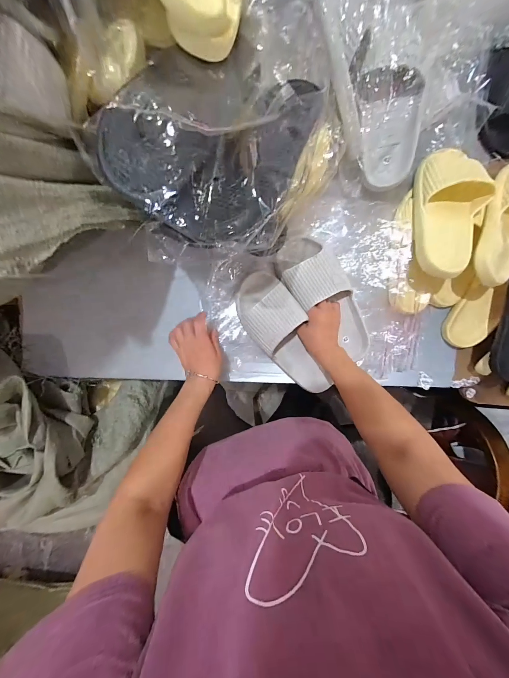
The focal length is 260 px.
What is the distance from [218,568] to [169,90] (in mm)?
490

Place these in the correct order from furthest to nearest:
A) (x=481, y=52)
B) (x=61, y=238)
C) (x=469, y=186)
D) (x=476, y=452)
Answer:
(x=476, y=452), (x=481, y=52), (x=469, y=186), (x=61, y=238)

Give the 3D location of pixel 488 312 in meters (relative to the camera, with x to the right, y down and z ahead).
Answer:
(0.473, -0.053, 0.535)

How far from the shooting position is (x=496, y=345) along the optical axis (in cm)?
50.1

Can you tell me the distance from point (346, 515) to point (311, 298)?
337 mm

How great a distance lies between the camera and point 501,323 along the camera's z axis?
19.78 inches

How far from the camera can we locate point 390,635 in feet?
0.516

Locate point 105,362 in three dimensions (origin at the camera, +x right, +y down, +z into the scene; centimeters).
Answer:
(-30.9, 4.8, 54.9)

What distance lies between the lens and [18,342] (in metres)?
0.528

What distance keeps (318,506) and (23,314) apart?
0.612m

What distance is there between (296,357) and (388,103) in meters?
0.432

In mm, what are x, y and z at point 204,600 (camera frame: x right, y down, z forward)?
(-36, 186, 188)

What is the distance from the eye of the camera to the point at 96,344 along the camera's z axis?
54.3cm

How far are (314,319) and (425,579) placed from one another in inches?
14.15

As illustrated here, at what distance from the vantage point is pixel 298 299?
0.492 m

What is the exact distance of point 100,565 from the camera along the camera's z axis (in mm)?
249

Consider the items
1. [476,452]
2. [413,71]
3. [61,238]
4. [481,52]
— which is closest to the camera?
[61,238]

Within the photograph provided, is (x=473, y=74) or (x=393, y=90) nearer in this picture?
(x=393, y=90)

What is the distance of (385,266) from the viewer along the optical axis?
51.1 cm

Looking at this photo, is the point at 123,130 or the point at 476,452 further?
the point at 476,452

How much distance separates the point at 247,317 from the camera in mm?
507

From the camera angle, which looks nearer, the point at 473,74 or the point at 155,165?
the point at 155,165

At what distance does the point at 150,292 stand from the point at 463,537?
21.79 inches
